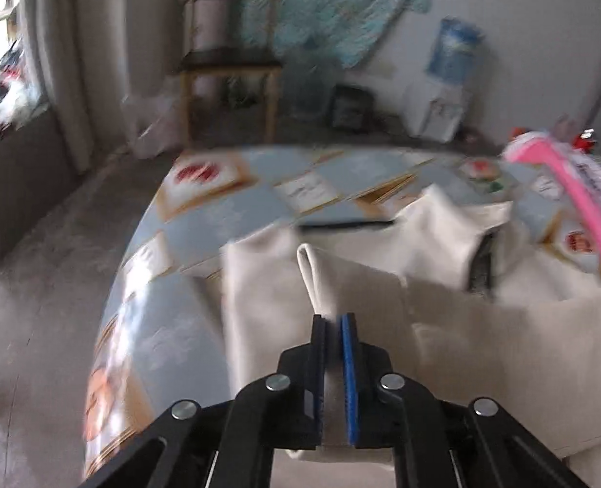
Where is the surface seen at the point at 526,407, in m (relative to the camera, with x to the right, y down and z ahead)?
(0.159, 0.118, 0.146)

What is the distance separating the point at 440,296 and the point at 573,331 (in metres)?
0.152

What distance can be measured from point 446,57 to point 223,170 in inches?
61.22

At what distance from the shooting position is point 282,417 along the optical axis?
0.068 metres

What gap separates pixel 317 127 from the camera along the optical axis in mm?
1538

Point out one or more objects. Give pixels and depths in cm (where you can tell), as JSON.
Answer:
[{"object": "water dispenser", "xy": [450, 70]}, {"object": "patterned bed sheet", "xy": [172, 305], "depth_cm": 24.6}, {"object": "collar", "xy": [482, 265], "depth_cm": 27.2}, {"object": "large cream jacket", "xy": [498, 353], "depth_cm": 16.7}, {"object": "wooden stool", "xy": [230, 66], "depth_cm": 97.1}]

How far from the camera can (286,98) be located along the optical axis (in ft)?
5.185

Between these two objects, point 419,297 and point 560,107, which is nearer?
point 419,297

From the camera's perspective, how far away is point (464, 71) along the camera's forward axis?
1.307 meters

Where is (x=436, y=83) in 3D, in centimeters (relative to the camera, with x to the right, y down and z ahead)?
(74.0, -91.3, 138.5)

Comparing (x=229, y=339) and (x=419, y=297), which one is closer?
(x=419, y=297)

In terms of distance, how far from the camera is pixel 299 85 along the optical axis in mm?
1524

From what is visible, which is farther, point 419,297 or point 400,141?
point 400,141

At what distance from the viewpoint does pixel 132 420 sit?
0.175 meters

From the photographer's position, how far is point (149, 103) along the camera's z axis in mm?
1115

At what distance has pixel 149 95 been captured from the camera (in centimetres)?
116.4

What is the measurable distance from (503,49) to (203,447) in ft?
6.987

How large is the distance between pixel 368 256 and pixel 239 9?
1.707 meters
